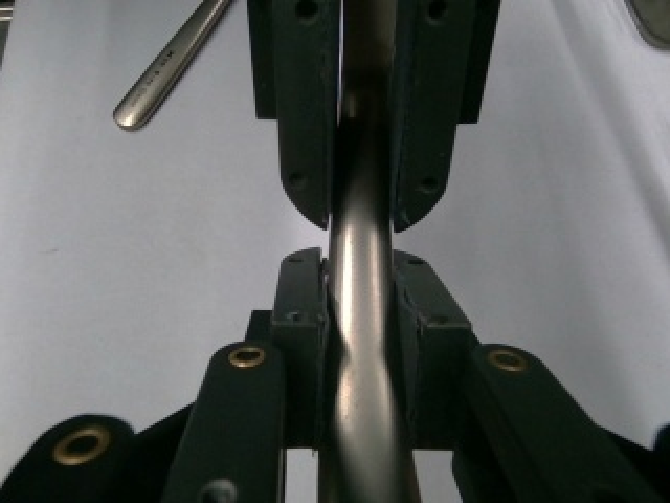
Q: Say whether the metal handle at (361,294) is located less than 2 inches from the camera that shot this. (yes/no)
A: No.
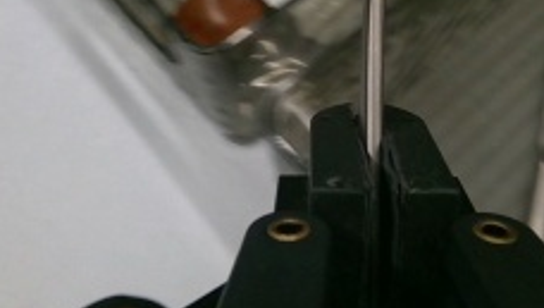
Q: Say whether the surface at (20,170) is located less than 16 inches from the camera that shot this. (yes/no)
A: Yes.
